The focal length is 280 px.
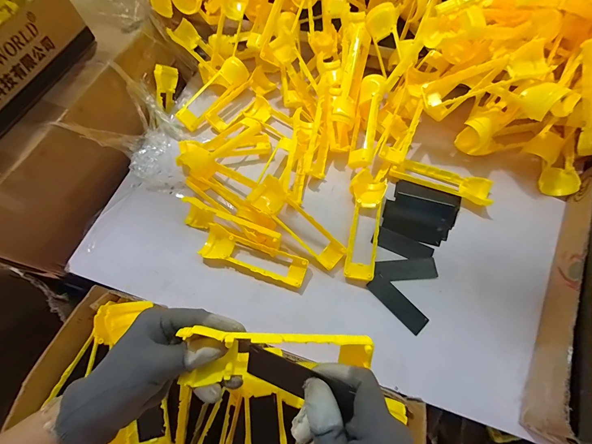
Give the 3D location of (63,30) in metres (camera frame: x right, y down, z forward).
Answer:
(-0.364, -0.300, 0.445)

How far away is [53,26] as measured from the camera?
431mm

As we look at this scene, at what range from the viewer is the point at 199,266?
0.44 metres

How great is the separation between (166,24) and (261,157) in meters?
0.31

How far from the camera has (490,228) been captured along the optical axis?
457mm

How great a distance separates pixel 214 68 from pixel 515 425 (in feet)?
2.46

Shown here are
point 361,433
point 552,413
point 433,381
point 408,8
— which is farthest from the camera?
point 408,8

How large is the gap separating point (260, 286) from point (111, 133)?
1.187 feet

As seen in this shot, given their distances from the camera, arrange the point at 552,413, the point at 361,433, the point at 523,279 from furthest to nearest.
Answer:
the point at 523,279 > the point at 552,413 > the point at 361,433

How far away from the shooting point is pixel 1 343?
2.614ft

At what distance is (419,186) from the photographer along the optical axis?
1.540 feet

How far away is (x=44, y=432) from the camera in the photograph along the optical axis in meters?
0.20

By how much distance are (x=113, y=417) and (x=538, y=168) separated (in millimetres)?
665

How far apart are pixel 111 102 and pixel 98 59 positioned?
0.07 metres

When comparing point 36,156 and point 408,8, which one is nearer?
point 36,156

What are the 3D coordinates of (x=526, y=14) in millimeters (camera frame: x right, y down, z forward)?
(353, -318, 436)

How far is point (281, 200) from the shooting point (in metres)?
0.42

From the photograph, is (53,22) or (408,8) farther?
(408,8)

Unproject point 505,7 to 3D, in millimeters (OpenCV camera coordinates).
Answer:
(319, -327, 433)

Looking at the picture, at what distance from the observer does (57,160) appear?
0.42 metres

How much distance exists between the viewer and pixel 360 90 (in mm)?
501

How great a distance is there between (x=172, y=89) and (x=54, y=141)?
0.24 metres
